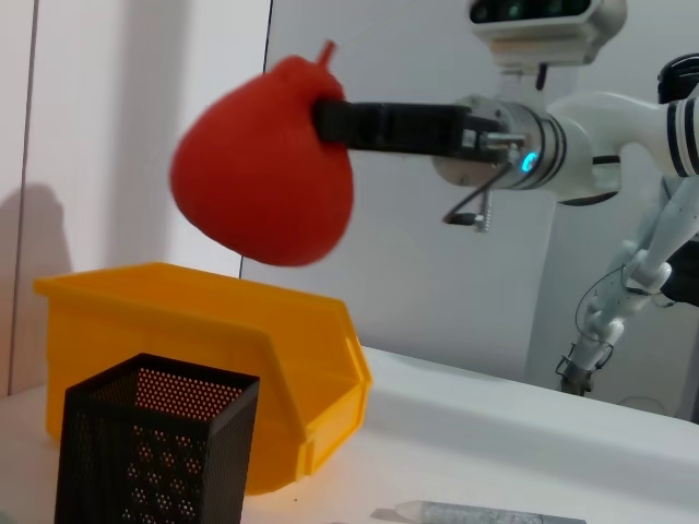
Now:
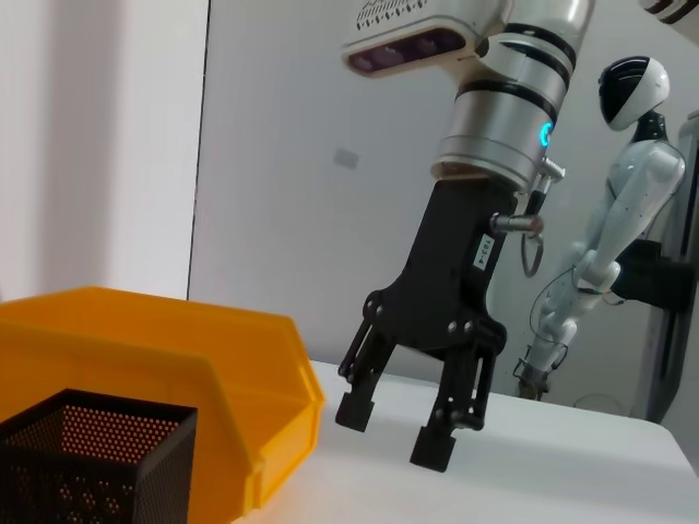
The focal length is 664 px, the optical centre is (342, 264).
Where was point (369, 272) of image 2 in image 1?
[417, 261]
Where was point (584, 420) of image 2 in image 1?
[627, 417]
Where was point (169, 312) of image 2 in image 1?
[229, 290]
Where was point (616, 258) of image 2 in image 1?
[668, 259]
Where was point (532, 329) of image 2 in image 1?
[577, 327]
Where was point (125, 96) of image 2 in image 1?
[191, 83]
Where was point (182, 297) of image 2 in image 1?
[238, 277]
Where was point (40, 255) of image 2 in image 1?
[110, 232]
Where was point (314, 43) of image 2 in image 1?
[372, 34]
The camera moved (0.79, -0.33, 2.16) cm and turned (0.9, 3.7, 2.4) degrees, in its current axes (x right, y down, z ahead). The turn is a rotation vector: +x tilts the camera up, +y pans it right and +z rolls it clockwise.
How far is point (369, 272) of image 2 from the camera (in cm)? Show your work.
Same point in image 1: (417, 261)
Lens distortion: small
Corrected for the turn = (417, 261) rotated by (-0.9, -3.7, -2.4) degrees = (374, 269)
Shift in x = 374 − 369 = 5 px, too small to triangulate
Estimated depth ≈ 85.2 cm
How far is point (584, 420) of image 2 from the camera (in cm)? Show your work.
Same point in image 1: (627, 417)
Lens distortion: small
Corrected for the turn = (627, 417) rotated by (-0.9, -3.7, -2.4) degrees = (585, 413)
Shift in y = 413 − 420 = -7 px, too small to triangulate
Estimated depth ≈ 72.6 cm
